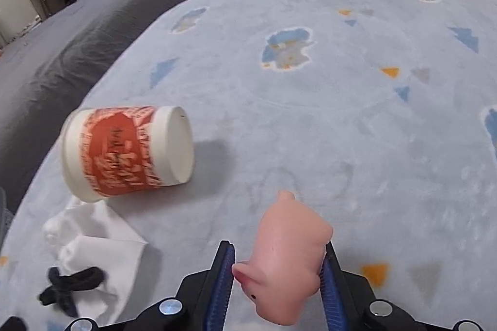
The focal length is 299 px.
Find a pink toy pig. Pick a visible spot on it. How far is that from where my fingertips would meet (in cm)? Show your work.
Where the fingertips would meet: at (277, 265), depth ≈ 12.9 cm
Pink toy pig: at (288, 265), depth ≈ 10.1 cm
Ahead = object depth - fingertip depth = 10.1 - 12.9 = -2.8 cm
Right of the fingertips ≈ 0.3 cm
Down from the fingertips ≈ -0.8 cm
Straight-line distance = √(ahead² + right² + down²) = √((-2.8)² + 0.3² + (-0.8)²) = 2.9 cm
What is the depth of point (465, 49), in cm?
23.3
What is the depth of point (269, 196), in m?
0.186
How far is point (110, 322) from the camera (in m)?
0.148
